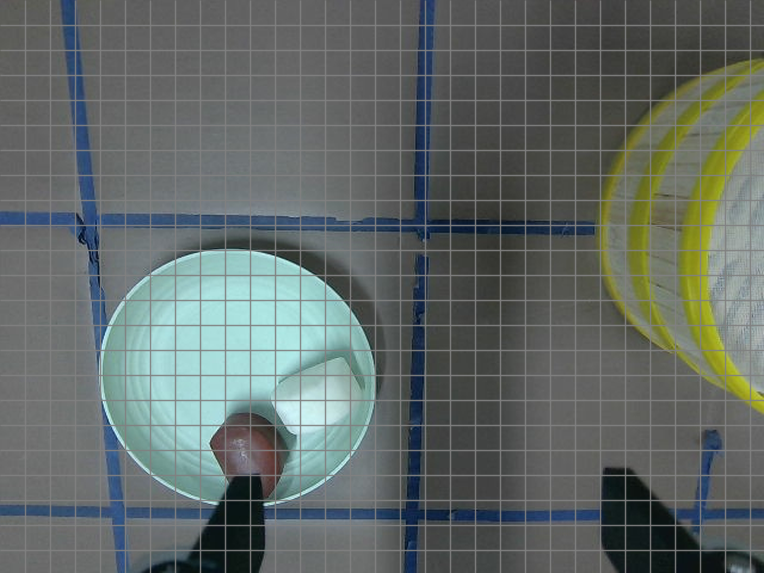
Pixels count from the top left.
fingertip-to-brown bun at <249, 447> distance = 266 millimeters
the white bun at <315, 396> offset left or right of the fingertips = left by 63 millimeters
